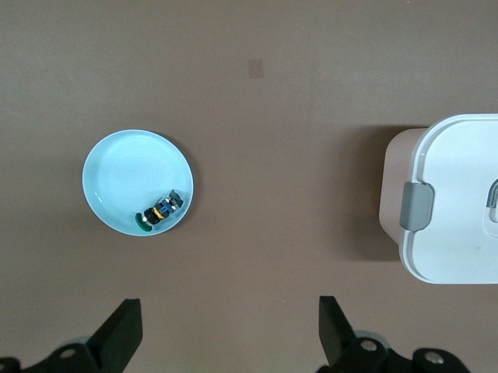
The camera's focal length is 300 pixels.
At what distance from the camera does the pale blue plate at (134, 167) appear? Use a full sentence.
The pale blue plate at (134, 167) lies at roughly 51.9 cm from the camera.

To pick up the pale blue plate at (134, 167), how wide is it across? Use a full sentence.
For the pale blue plate at (134, 167), the width is 18.4 cm.

